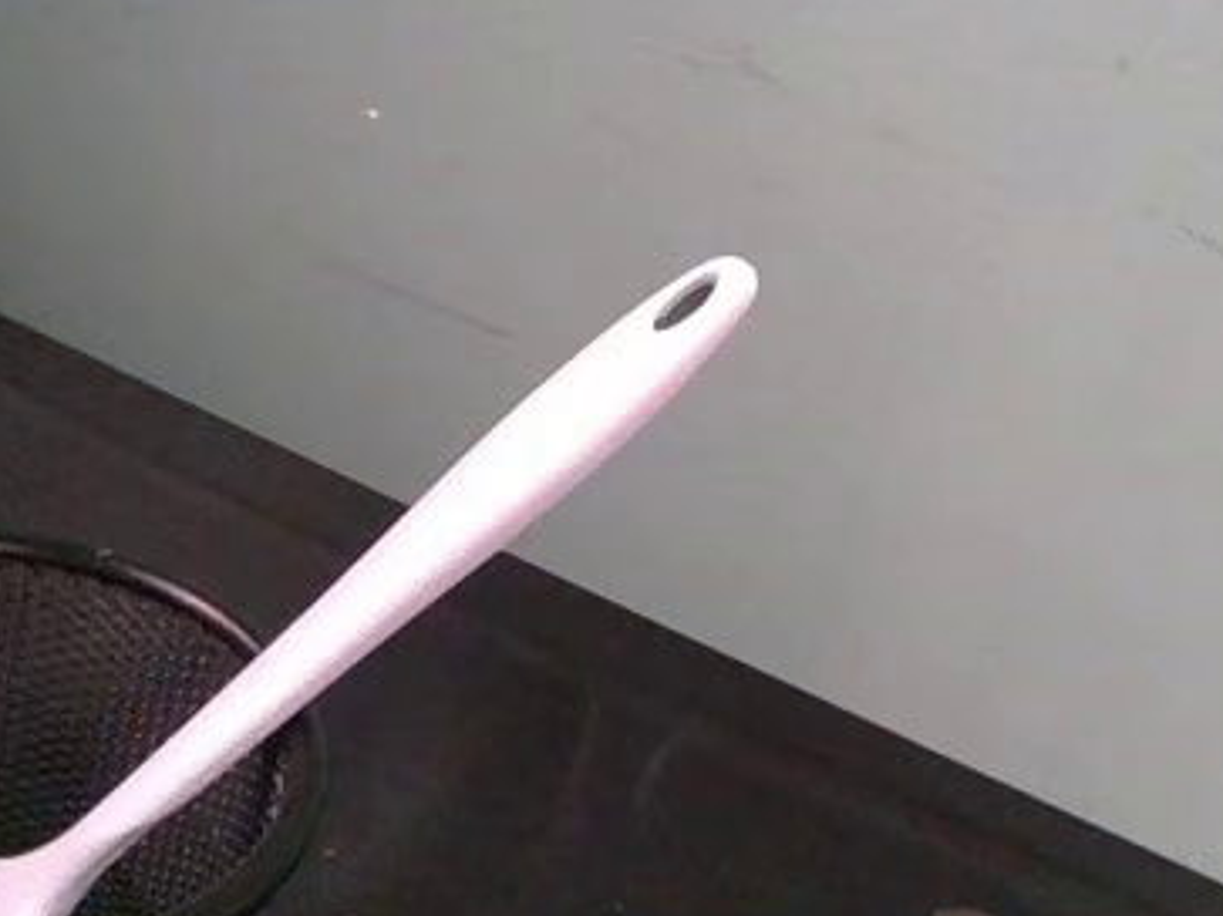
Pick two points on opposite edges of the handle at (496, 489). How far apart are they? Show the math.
True span ≈ 12.6 cm
Edge pixels: (84, 856), (749, 265)
Apparent span = sqrt((749 - 84)^2 + (856 - 265)^2) = 890 px
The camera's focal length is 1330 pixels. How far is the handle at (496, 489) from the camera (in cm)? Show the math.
Distance = focal length * true span / apparent span = 1330 * 12.6 / 890 = 18.8 cm
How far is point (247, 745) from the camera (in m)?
0.188
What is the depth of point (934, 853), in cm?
38.6
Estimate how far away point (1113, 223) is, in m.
0.640
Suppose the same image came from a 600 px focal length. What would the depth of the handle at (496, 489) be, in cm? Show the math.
Distance = focal length * true span / apparent span = 600 * 12.6 / 890 = 8.5 cm
